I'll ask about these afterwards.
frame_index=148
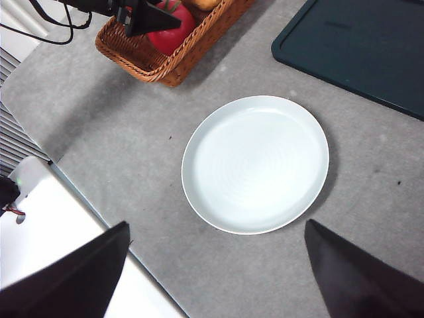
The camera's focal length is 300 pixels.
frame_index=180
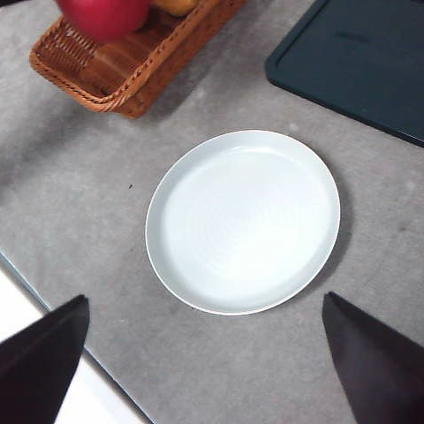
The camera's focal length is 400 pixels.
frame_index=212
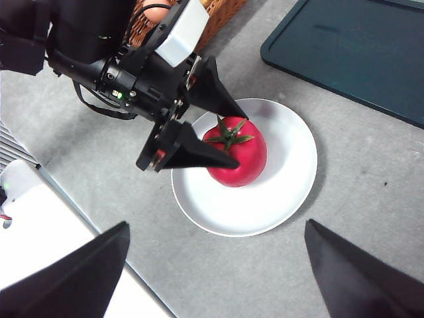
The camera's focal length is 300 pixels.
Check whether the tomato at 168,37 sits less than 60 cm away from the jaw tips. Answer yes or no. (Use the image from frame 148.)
yes
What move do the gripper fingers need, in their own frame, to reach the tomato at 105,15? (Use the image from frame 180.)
left 8.1 cm / up 10.2 cm / forward 25.2 cm
